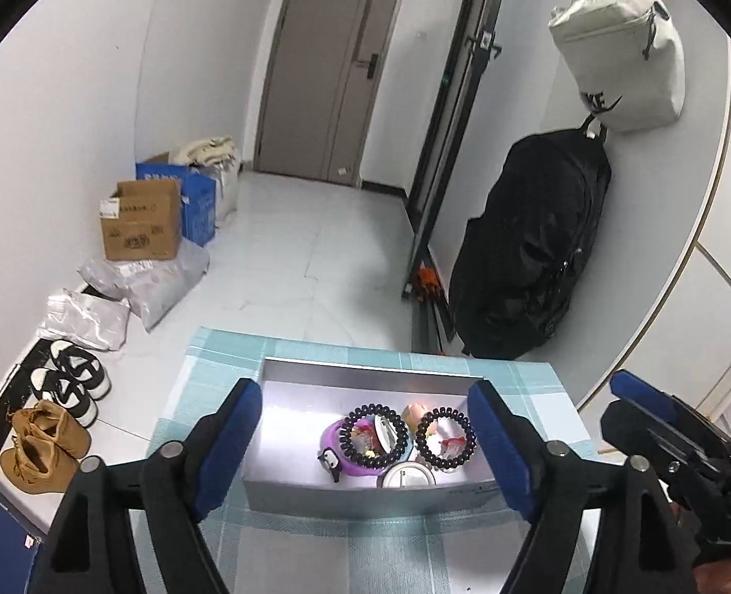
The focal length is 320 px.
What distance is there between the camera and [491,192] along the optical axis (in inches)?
22.41

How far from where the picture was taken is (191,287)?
0.97 metres

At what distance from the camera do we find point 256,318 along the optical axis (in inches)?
37.49

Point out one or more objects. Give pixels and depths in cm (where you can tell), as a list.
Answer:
- tablecloth (364, 560): 15.8 cm
- black bag (533, 242): 44.0 cm
- grey open box (282, 488): 14.4 cm
- white bag (620, 58)

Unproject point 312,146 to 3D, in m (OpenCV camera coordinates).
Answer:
(-0.401, -1.146, 2.196)

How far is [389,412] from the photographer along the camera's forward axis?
23.1 centimetres

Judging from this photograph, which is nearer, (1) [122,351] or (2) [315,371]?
(2) [315,371]

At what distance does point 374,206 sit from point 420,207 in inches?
12.68

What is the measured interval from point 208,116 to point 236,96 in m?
0.43

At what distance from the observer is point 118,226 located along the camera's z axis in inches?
29.01

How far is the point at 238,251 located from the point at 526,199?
1131 mm

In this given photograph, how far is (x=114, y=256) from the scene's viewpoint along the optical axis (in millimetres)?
778

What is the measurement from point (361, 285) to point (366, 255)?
0.877 ft

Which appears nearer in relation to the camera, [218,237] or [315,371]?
[315,371]

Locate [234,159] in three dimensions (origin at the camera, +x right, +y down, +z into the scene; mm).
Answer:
(-607, -646, 1284)

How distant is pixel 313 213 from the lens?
175.5 centimetres

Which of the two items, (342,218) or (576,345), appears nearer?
(576,345)

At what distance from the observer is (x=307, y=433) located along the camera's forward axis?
23.6cm
